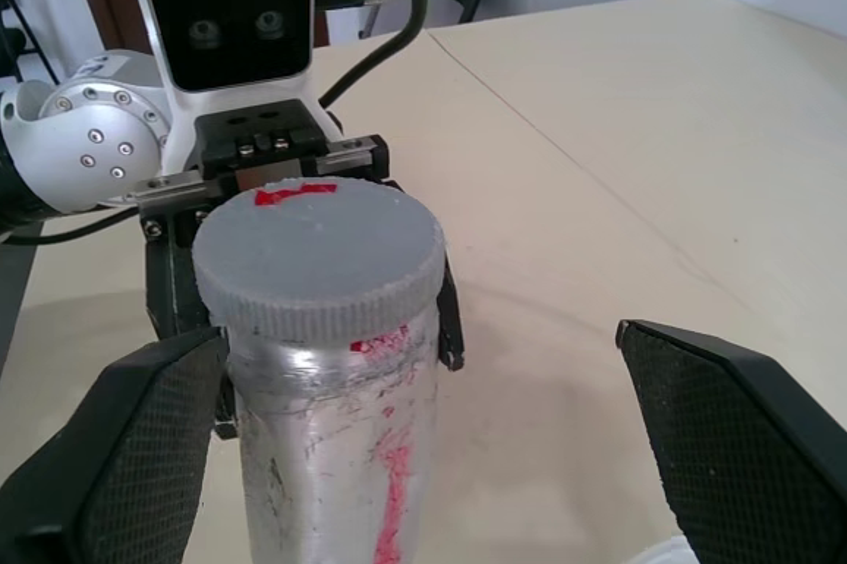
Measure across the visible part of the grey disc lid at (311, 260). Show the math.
True span ≈ 4.4 cm
Edges: (195, 266), (444, 255)
Apparent span = √((444 − 195)² + (266 − 255)²) = 249 px
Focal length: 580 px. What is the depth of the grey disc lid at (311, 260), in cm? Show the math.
Depth = focal length × true span ÷ apparent span = 580 × 4.4 ÷ 249 = 10.2 cm
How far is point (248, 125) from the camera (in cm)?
17.2
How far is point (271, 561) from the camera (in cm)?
11.9
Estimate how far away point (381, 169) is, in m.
0.179
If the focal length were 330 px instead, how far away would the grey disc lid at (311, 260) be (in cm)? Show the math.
Depth = focal length × true span ÷ apparent span = 330 × 4.4 ÷ 249 = 5.8 cm
